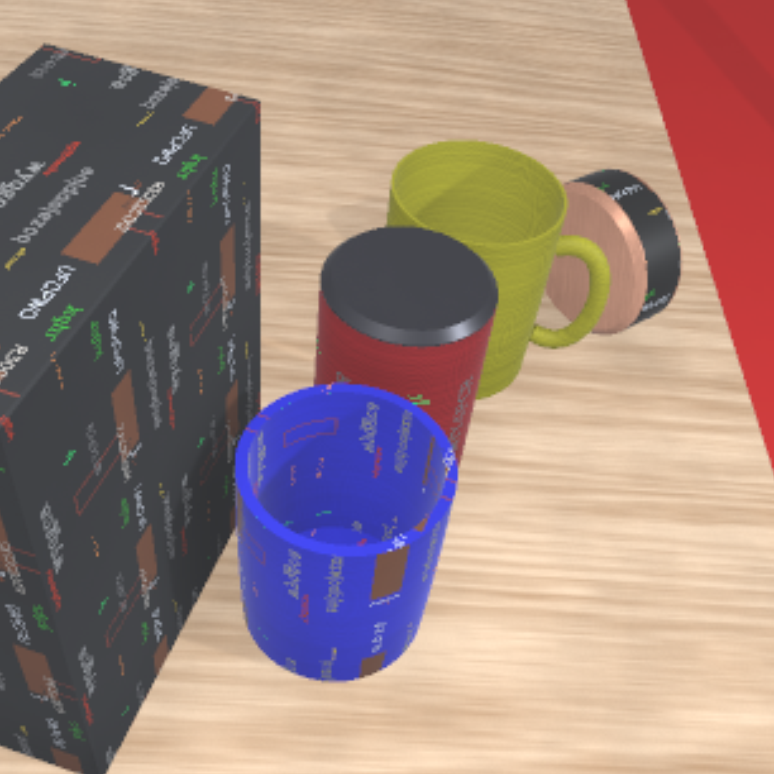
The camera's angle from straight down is 44°.
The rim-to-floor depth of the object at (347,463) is 0.09 meters.
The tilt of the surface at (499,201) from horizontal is 90°.
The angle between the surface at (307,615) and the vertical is 1°.
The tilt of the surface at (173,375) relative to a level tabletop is 90°.
